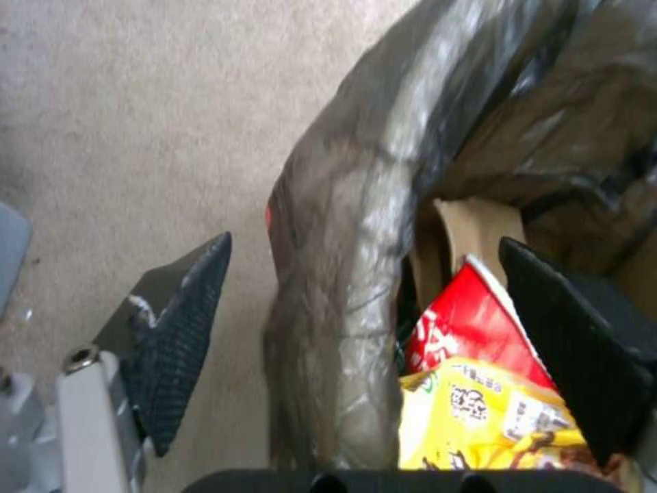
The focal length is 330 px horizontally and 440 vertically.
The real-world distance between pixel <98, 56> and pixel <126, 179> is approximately 0.09 m.
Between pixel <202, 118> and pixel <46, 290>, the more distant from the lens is pixel <202, 118>.
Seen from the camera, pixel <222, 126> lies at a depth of 0.32 m.
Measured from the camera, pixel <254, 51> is 0.35 m away.
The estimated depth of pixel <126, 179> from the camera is 0.29 m.
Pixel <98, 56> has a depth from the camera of 0.31 m.
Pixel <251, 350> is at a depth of 0.29 m.
